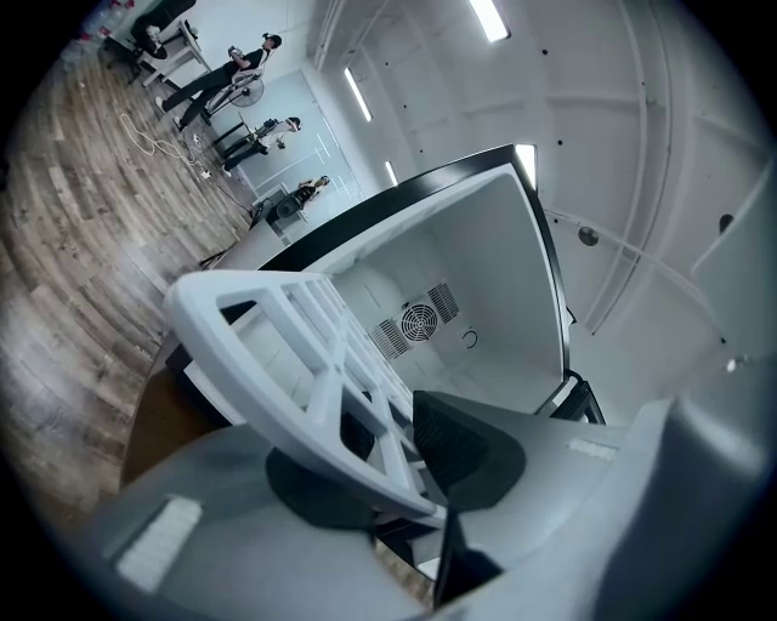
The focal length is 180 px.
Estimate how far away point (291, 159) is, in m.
2.80
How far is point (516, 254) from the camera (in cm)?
22.0
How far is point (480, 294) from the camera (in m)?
0.36
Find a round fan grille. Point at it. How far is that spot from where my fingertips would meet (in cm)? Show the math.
Where the fingertips would meet: at (403, 390), depth ≈ 11.0 cm
Round fan grille: at (420, 323), depth ≈ 39.1 cm
Ahead = object depth − fingertip depth = 39.1 − 11.0 = 28.1 cm
Right of the fingertips ≈ 5.6 cm
Down from the fingertips ≈ -1.6 cm
Distance = √(ahead² + right² + down²) = √(28.1² + 5.6² + (-1.6)²) = 28.7 cm
